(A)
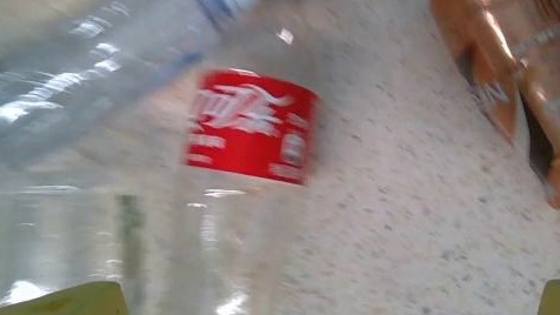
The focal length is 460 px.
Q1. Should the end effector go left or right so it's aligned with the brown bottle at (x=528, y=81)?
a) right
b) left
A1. a) right

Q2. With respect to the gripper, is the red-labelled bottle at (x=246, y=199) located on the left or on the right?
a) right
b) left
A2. b) left

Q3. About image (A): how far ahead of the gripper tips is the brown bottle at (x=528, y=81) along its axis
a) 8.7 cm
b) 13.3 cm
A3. b) 13.3 cm

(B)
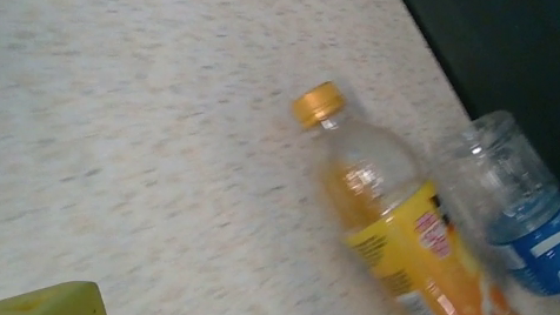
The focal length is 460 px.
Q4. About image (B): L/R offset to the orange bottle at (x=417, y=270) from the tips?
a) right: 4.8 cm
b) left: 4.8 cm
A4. a) right: 4.8 cm

